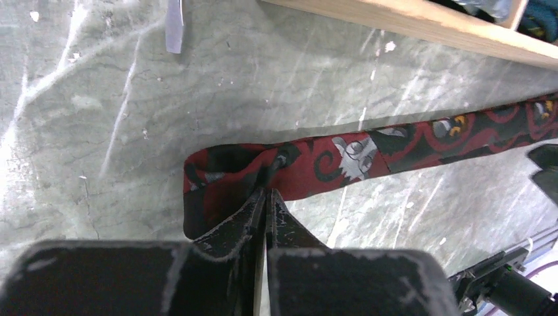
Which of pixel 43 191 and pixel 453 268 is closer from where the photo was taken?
pixel 43 191

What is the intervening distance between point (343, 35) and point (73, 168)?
139mm

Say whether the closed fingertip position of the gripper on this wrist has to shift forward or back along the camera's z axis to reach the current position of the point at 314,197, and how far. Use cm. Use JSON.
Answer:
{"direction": "forward", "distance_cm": 3.5}

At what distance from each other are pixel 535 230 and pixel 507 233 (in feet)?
0.413

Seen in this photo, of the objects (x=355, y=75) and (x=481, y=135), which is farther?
(x=481, y=135)

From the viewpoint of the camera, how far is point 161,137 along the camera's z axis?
0.123 m

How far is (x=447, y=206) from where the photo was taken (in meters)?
0.286

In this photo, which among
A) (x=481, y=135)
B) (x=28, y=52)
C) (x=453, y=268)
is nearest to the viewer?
(x=28, y=52)

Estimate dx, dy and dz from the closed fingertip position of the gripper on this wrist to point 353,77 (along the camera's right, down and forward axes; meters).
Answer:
(0.049, -0.065, 0.013)

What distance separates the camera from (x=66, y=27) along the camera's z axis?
9.4 cm

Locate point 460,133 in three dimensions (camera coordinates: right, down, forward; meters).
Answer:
(0.146, -0.021, 0.224)

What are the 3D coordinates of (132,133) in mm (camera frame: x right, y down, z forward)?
(-60, -11, 116)

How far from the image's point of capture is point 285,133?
0.154m

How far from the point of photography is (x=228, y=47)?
0.122 meters

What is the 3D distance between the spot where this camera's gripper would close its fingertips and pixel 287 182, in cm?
1.4

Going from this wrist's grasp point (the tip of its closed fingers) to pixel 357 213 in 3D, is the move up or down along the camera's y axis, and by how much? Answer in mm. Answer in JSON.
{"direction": "down", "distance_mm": 23}

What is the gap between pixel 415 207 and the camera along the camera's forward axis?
25.5 centimetres

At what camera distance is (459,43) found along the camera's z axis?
6.42 inches

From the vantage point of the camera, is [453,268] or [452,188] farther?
[453,268]

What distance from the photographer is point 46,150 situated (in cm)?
10.4

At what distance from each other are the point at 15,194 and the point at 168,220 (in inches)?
2.29

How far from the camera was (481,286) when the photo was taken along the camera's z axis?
422mm

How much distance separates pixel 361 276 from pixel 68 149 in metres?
0.118

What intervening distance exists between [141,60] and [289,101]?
0.071m

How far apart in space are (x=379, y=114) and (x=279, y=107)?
0.076m

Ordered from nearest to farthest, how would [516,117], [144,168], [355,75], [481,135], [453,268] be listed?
[144,168] → [355,75] → [481,135] → [516,117] → [453,268]

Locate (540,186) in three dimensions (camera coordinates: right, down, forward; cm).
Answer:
(16.0, 1.6, 17.1)
